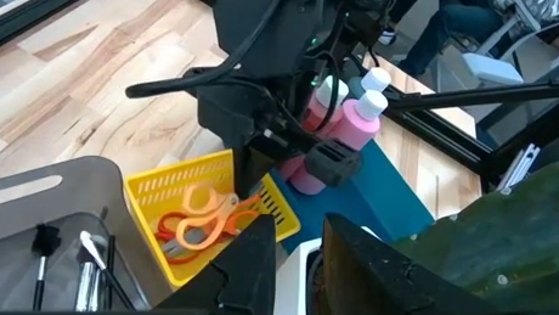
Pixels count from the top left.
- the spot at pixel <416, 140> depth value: 72.8 centimetres
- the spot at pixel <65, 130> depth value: 42.0 centimetres
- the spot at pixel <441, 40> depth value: 215.0 centimetres
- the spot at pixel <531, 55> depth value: 377.8 centimetres
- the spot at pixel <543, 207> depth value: 17.7 centimetres
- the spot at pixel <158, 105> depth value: 50.1 centimetres
